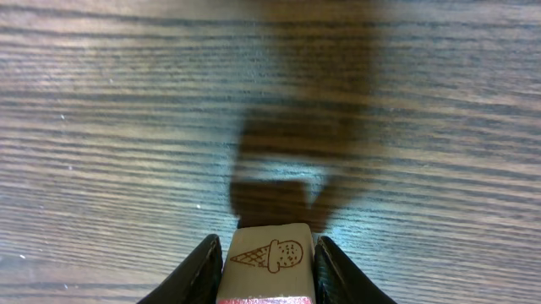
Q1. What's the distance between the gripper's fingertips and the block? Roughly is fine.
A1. 14 mm

